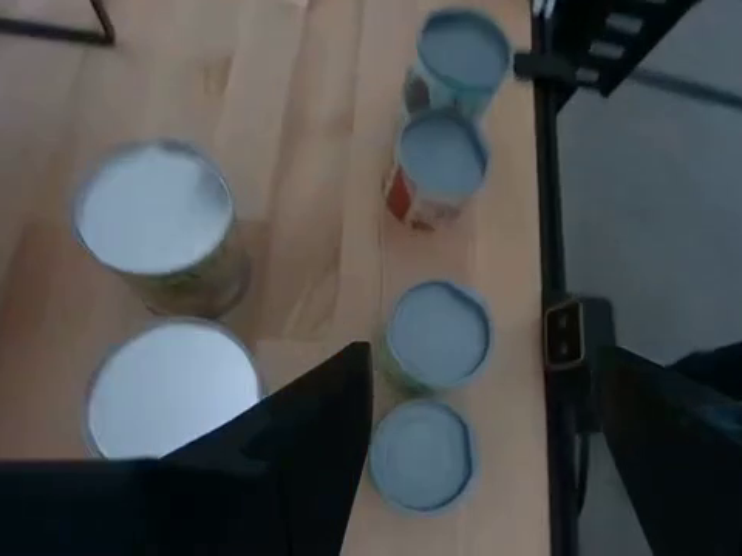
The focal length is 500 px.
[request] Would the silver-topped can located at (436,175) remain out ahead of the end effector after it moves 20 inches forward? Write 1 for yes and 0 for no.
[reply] 0
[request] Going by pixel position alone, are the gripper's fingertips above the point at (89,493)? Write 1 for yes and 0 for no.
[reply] 1
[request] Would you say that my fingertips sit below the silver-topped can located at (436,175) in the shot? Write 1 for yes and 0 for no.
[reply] 1
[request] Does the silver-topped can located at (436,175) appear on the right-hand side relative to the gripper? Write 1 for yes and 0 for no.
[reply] 0
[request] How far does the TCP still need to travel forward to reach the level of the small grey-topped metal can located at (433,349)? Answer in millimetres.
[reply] 160
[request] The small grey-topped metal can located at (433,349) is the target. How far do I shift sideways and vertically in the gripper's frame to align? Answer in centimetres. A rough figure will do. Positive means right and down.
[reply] (-2, 8)
